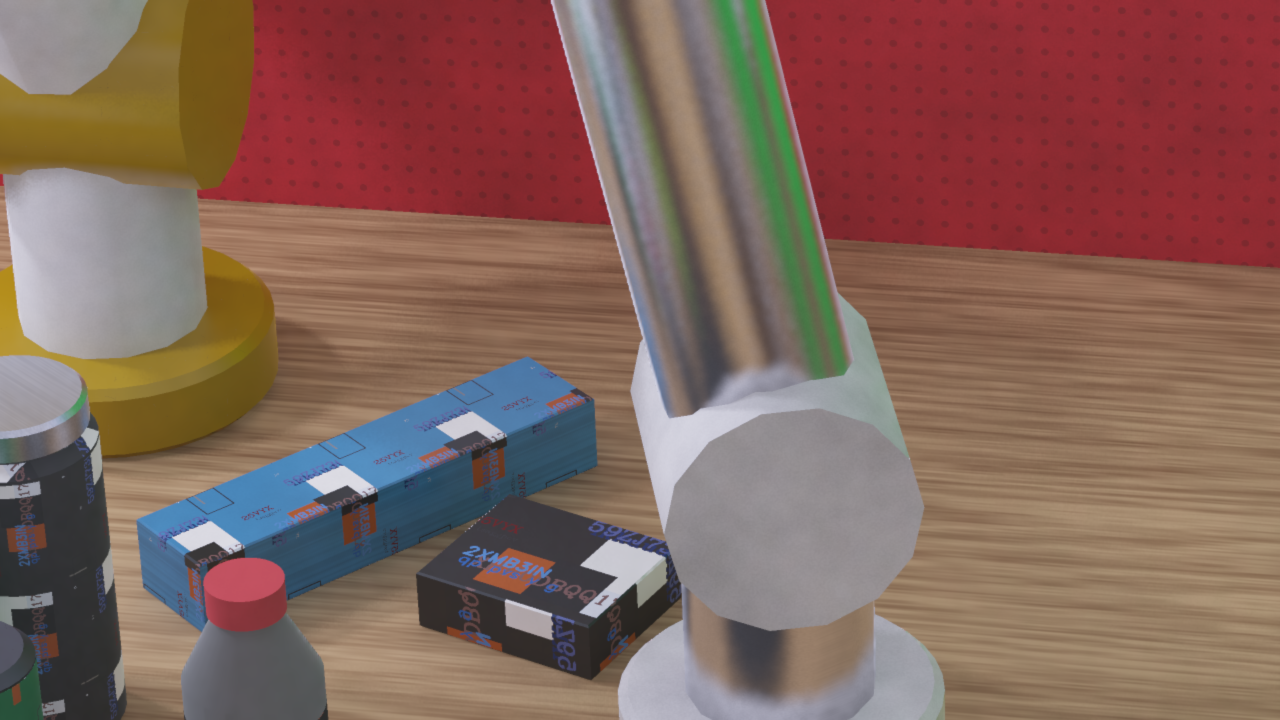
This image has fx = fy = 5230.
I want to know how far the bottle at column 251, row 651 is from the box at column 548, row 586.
approximately 0.22 m

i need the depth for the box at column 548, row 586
approximately 2.12 m

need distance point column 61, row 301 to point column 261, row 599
approximately 0.38 m

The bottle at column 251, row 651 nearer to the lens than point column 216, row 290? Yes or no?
yes

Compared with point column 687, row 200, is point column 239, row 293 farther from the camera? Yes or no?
yes

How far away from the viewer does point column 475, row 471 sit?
approximately 2.20 m

